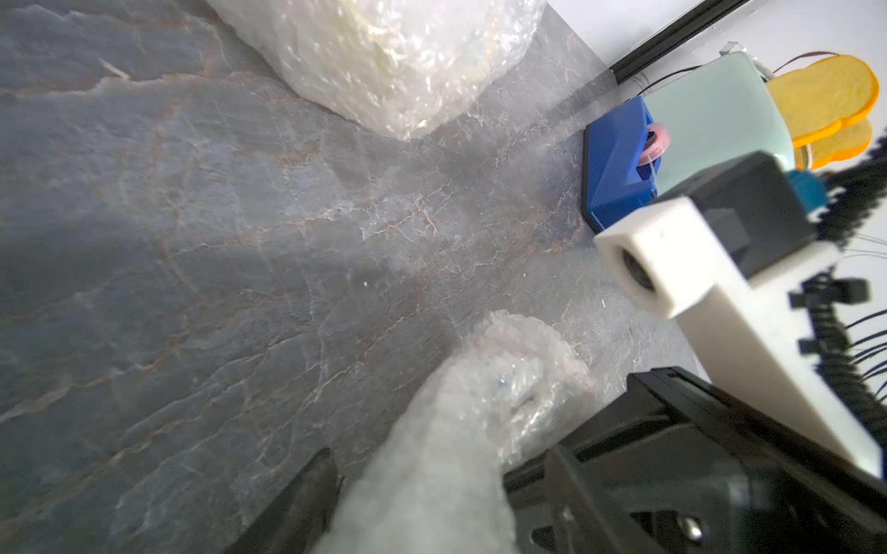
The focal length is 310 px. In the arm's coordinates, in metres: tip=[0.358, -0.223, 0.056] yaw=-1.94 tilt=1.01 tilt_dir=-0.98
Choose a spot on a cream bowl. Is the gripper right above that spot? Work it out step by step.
Cream bowl: at (379, 62)
Spot straight below the gripper: (362, 435)
Gap right in the image ≈ -0.038 m (measured in the arm's xy plane; from this camera angle, the point appears right of the landing spot)
Gap up in the image ≈ 0.106 m
Image right, in the arm's axes = (cos(yaw), sin(yaw)) = (cos(-1.94), sin(-1.94)) = (-0.361, -0.933)
Image up, in the arm's axes = (-sin(yaw), cos(yaw)) = (0.933, -0.361)
Move = gap right · image right + gap up · image up = -0.038 · (-0.361, -0.933) + 0.106 · (0.933, -0.361) = (0.113, -0.003) m
New position = tip + move = (0.358, -0.223) + (0.113, -0.003) = (0.471, -0.226) m
Length of the move = √(0.113² + (-0.003)²) = 0.113 m
Lined up (within 0.02 m)? 0.113 ≥ 0.02, so no
